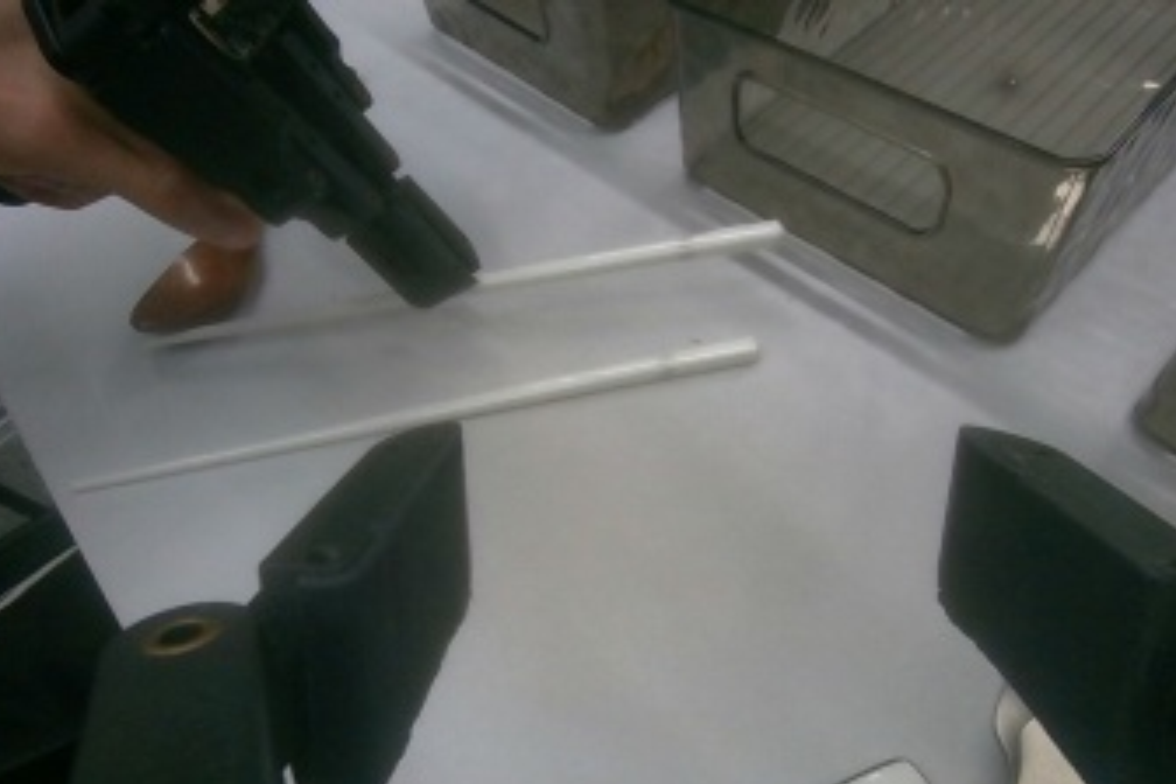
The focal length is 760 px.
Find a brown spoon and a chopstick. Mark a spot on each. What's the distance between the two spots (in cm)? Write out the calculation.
Brown spoon: at (194, 288), depth ≈ 29.5 cm
Chopstick: at (631, 257), depth ≈ 29.7 cm
Difference in the image plane ≈ 17.1 cm
Depth difference = 29.7 - 29.5 = 0.2 cm
Distance = √(difference in the image plane² + depth difference²) = √(17.1² + 0.2²) = 17.1 cm
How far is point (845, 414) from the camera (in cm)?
24.9
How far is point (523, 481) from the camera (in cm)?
25.0
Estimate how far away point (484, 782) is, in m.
0.201
